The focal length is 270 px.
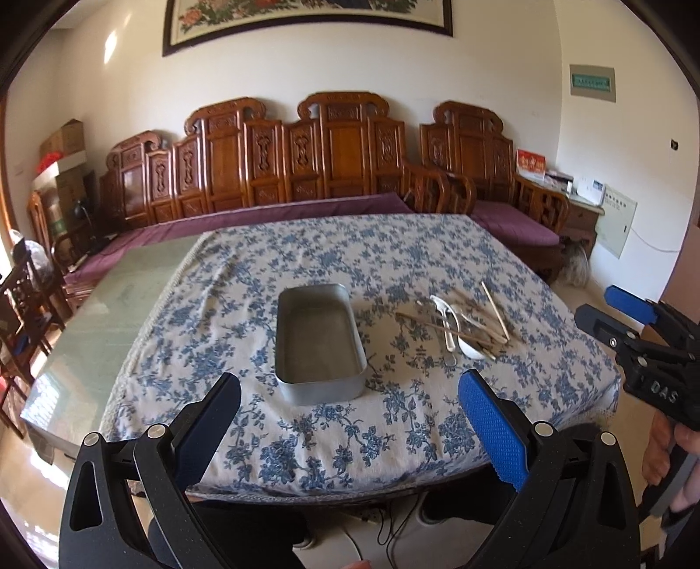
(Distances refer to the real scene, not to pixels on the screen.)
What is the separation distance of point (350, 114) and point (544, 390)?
60.90 inches

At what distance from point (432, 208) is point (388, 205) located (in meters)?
0.277

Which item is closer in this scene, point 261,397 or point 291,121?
point 261,397

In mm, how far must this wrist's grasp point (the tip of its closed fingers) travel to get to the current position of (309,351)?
309

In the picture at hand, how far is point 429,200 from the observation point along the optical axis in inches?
44.17

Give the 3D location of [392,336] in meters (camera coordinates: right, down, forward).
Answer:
(0.072, 0.066, 0.453)

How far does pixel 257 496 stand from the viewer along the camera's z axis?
10.59 inches

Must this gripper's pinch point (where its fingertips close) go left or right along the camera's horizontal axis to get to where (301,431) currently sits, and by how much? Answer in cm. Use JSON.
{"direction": "left", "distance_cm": 6.3}

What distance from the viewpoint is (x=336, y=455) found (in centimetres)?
28.8

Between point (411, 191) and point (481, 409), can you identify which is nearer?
point (481, 409)

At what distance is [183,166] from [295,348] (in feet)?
4.982

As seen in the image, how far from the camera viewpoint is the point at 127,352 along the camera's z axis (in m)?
0.401

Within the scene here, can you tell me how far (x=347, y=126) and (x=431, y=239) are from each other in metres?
0.990

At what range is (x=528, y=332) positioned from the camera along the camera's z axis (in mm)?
445

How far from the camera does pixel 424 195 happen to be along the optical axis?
46.20 inches

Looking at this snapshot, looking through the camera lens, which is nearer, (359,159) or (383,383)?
(383,383)

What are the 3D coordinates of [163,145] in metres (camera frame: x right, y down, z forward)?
(-1.186, -0.973, 1.202)

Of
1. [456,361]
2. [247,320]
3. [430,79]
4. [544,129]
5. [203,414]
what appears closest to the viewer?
[203,414]

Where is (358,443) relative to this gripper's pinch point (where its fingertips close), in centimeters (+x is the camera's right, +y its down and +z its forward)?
(1.1, 14.8, 17.2)

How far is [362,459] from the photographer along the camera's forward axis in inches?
11.21

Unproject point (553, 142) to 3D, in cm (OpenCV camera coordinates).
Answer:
(160.6, -122.6, 138.7)

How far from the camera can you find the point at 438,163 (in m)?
1.432

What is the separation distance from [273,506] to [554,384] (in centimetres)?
48.8

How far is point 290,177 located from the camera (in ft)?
4.553

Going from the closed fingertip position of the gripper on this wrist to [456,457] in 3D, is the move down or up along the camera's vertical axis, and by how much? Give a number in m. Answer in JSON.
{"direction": "down", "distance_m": 0.168}

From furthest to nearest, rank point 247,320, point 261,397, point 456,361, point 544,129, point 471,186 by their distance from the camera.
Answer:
point 544,129 > point 471,186 > point 247,320 > point 456,361 > point 261,397

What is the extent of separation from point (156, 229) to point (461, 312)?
1.632 metres
